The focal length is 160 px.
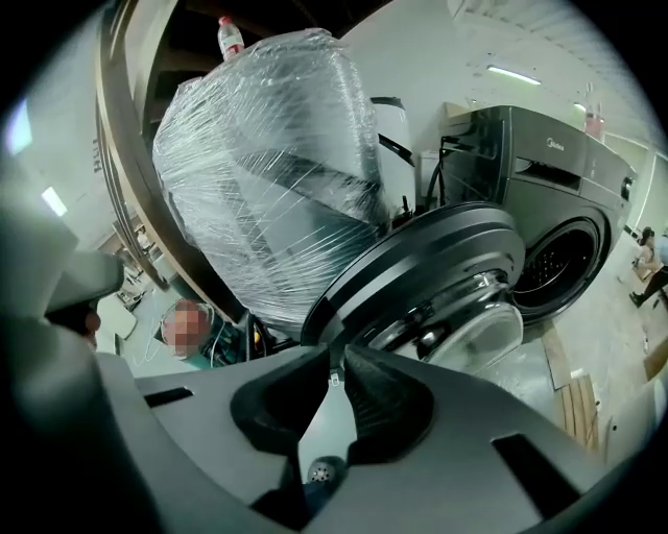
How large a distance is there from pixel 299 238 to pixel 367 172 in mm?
216

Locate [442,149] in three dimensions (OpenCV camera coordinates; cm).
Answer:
(44.3, -50.2, 49.2)

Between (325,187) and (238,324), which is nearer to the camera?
(325,187)

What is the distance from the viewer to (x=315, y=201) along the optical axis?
0.997 ft

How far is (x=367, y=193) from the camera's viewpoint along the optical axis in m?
0.33

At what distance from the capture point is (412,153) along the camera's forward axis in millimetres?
933

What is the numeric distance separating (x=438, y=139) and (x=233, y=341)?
2148 millimetres

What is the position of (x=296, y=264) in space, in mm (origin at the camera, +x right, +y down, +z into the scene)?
(-102, -13, 403)

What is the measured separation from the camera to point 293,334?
0.71 meters

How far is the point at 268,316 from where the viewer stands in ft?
2.11

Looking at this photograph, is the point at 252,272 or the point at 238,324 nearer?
the point at 252,272

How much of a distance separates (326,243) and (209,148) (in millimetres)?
341

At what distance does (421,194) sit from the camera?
3.551 ft

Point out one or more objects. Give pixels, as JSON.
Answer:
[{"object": "drum", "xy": [565, 266]}, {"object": "door", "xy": [438, 270]}]

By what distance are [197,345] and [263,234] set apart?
24.22 inches

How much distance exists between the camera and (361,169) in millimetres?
304

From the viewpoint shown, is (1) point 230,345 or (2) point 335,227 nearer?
(2) point 335,227

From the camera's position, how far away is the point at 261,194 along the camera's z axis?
297mm
